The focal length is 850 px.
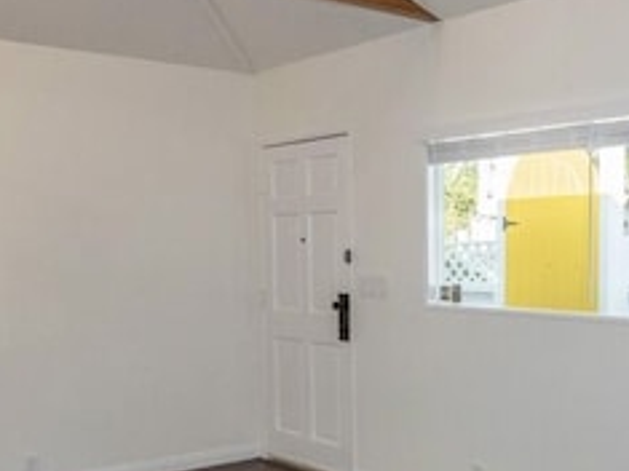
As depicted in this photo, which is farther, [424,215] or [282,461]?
[282,461]

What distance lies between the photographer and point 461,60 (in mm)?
4350

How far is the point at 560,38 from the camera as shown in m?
3.86

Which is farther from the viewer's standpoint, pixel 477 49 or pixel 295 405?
pixel 295 405

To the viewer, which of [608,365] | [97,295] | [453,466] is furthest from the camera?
[97,295]

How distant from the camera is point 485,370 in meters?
4.25

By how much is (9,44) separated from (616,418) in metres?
3.83

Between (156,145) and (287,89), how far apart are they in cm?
93

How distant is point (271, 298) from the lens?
576 cm

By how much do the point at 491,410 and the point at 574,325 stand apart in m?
0.68

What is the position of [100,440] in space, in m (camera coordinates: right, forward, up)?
(-1.29, 5.25, -1.24)

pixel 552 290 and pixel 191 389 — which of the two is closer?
pixel 552 290

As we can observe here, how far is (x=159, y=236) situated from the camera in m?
5.50

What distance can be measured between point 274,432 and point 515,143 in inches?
106

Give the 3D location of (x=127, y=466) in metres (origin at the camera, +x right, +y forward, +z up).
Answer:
(-1.14, 5.34, -1.42)

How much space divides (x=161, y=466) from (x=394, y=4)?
3202mm

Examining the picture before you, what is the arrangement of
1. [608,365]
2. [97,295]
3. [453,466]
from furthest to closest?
[97,295]
[453,466]
[608,365]

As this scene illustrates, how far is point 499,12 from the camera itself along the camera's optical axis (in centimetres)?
415

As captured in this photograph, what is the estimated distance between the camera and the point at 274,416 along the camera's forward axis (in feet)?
18.8

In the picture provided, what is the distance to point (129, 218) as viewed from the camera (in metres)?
5.38

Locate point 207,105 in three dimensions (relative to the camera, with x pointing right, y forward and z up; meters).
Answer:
(-0.71, 5.69, 0.87)

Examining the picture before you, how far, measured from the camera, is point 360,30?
4.85 metres

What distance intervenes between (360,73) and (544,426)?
7.50 feet
